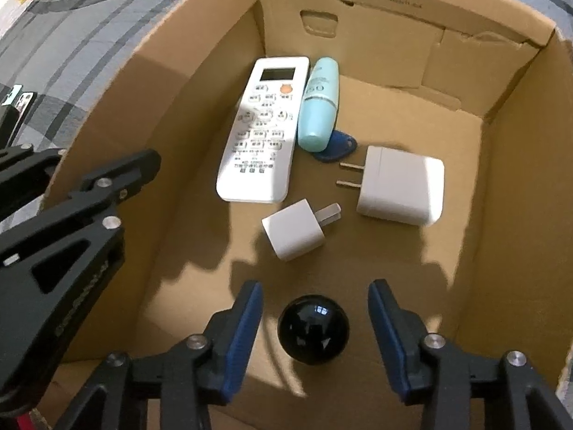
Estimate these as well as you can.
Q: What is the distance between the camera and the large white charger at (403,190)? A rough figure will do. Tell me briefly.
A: 162mm or so.
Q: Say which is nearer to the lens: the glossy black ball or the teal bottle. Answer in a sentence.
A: I'd say the glossy black ball.
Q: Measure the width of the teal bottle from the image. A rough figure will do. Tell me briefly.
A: 26mm
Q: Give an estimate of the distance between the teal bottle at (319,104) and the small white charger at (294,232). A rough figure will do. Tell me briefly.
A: approx 89mm
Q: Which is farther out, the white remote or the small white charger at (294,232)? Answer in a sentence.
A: It would be the white remote.
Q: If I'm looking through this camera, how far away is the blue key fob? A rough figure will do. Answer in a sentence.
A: It's roughly 196mm from the lens.
